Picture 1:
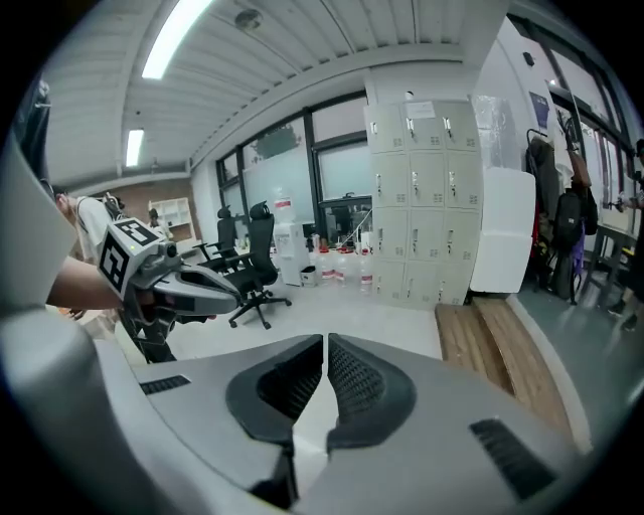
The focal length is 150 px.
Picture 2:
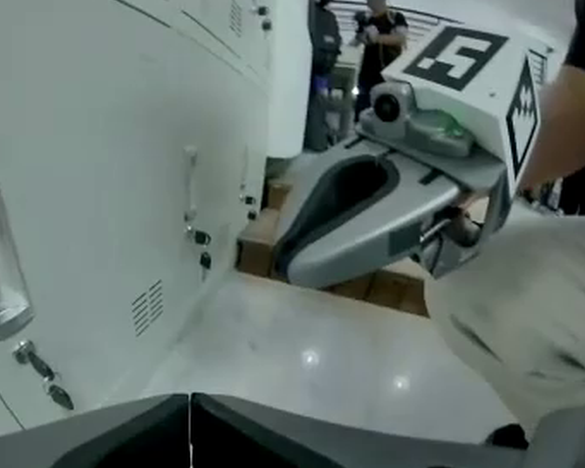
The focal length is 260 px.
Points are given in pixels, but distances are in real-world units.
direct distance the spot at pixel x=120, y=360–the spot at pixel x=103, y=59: 0.37 m
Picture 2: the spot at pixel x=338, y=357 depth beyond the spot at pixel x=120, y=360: 0.27 m
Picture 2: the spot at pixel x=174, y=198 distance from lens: 0.36 m
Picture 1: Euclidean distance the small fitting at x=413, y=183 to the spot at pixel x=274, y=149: 2.60 m
